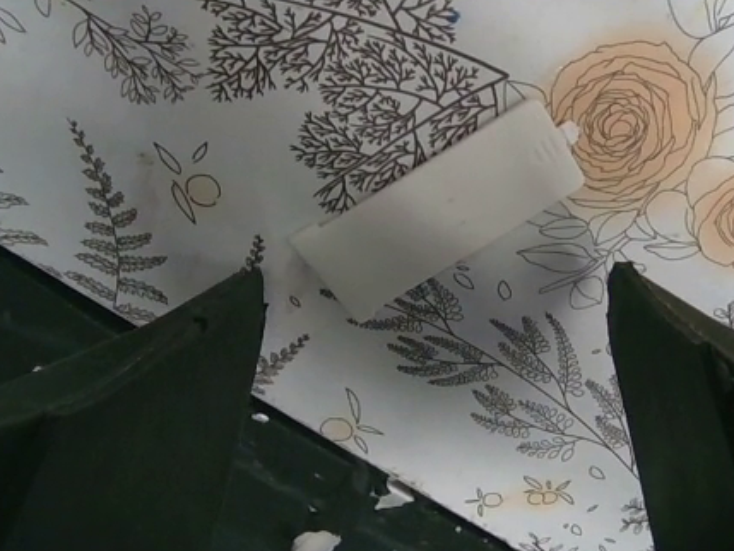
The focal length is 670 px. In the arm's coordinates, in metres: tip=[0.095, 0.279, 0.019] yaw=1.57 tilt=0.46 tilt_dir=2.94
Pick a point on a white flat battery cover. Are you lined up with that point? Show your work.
White flat battery cover: pixel (438, 209)
Spot straight below the gripper: (433, 274)
Offset right in the picture ≈ 0.001 m
Offset up in the picture ≈ 0.017 m
Picture right, in the arm's axes = (cos(yaw), sin(yaw)) = (cos(1.57), sin(1.57)) = (0.001, 1.000)
Picture up, in the arm's axes = (-sin(yaw), cos(yaw)) = (-1.000, 0.001)
Move = offset right · picture right + offset up · picture up = 0.001 · (0.001, 1.000) + 0.017 · (-1.000, 0.001) = (-0.017, 0.001) m
Target = tip + move = (0.095, 0.279) + (-0.017, 0.001) = (0.078, 0.280) m
Distance to move = √((-0.017)² + 0.001²) = 0.017 m
Lined up (within 0.02 m)? 0.017 < 0.02, so yes
